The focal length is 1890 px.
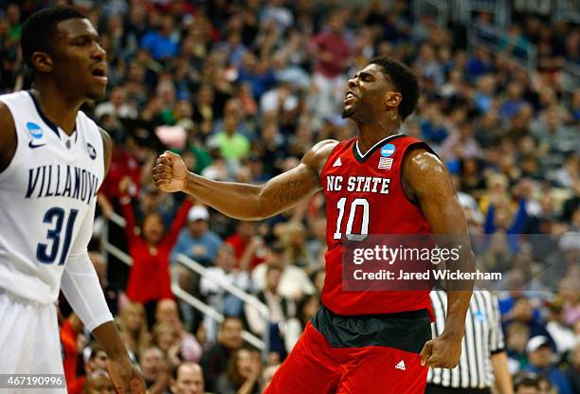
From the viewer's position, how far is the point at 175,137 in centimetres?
2214

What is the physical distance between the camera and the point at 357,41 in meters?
35.4

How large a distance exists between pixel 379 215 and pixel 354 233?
18 centimetres

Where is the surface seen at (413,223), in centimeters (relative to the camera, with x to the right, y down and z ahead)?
(63, 13, 963)

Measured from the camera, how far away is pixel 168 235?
19750 millimetres

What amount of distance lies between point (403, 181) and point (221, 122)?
17308 mm

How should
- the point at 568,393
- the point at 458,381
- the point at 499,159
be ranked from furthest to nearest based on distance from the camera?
the point at 499,159, the point at 568,393, the point at 458,381

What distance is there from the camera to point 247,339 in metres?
19.7

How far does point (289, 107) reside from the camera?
29.3m

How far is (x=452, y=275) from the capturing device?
9211mm

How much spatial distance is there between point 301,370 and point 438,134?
72.7 ft

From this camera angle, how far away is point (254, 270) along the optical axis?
21875 mm

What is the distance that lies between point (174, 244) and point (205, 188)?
963 cm

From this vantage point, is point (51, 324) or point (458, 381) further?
point (458, 381)

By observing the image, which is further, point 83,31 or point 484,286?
point 484,286

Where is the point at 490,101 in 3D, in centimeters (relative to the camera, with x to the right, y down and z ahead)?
(375, -178, 3534)

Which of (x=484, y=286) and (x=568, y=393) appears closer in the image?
(x=484, y=286)

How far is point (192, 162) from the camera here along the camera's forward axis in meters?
22.0

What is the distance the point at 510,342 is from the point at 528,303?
65 cm

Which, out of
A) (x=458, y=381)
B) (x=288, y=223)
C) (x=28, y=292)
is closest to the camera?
(x=28, y=292)

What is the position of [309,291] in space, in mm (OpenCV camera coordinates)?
(219, 1064, 21312)

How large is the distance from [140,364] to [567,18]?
88.7 feet

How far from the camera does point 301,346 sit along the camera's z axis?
9.85 metres
